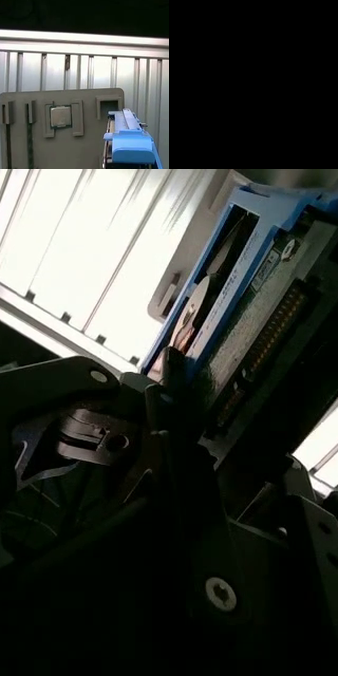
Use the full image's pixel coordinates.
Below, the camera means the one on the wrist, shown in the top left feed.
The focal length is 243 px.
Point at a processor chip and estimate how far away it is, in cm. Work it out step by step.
Position in the image: (60, 118)
Edge pixels: (50, 116), (71, 116)
Span in pixels = 71 - 50 = 21 px
Physical span: about 3.3 cm
Distance = focal length * physical span / span in pixels = 243 * 3.3 / 21 = 38.2 cm
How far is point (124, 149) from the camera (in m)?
0.11
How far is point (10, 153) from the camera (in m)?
0.39
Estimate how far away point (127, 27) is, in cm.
125.4
